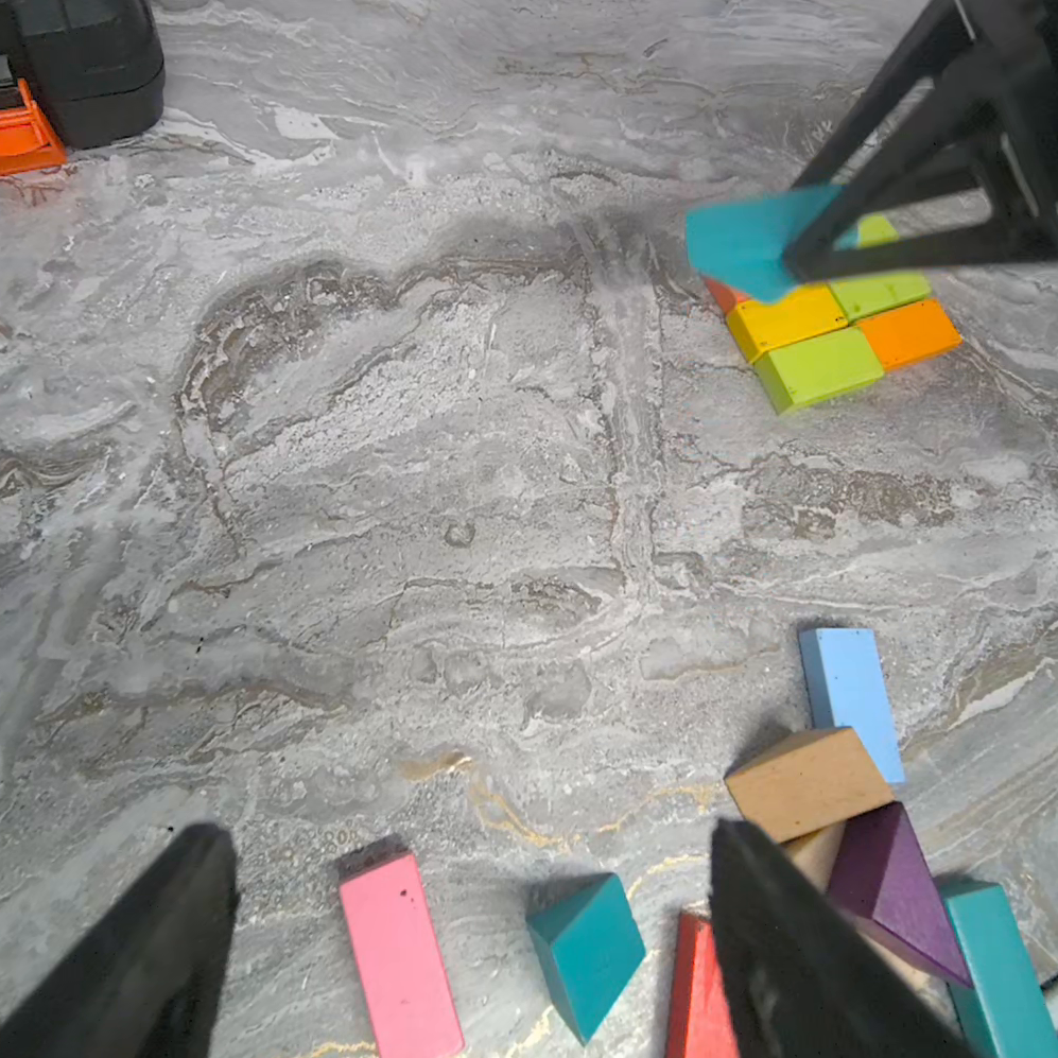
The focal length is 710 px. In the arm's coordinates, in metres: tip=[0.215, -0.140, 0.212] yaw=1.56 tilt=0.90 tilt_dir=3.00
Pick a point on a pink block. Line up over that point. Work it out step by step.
Pink block: at (417, 1029)
Where the gripper would land: (392, 822)
Error right in the image ≈ 0.011 m
Error up in the image ≈ -0.061 m
Image right, in the arm's axes = (cos(yaw), sin(yaw)) = (cos(1.56), sin(1.56)) = (0.011, 1.000)
Image up, in the arm's axes = (-sin(yaw), cos(yaw)) = (-1.000, 0.011)
Move = error right × image right + error up × image up = 0.011 × (0.011, 1.000) + (-0.061) × (-1.000, 0.011) = (0.061, 0.010) m
Target = tip + move = (0.215, -0.140) + (0.061, 0.010) = (0.276, -0.130) m
Length of the move = √(0.061² + 0.010²) = 0.062 m
Already lined up (within 0.02 m)? 0.062 ≥ 0.02, so no
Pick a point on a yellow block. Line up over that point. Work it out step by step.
Yellow block: at (763, 326)
Where the gripper would land: (392, 822)
Error right in the image ≈ 0.183 m
Error up in the image ≈ 0.220 m
Image right, in the arm's axes = (cos(yaw), sin(yaw)) = (cos(1.56), sin(1.56)) = (0.011, 1.000)
Image up, in the arm's axes = (-sin(yaw), cos(yaw)) = (-1.000, 0.011)
Move = error right × image right + error up × image up = 0.183 × (0.011, 1.000) + 0.220 × (-1.000, 0.011) = (-0.218, 0.185) m
Target = tip + move = (0.215, -0.140) + (-0.218, 0.185) = (-0.003, 0.045) m
Length of the move = √((-0.218)² + 0.185²) = 0.286 m
Already lined up (within 0.02 m)? 0.286 ≥ 0.02, so no
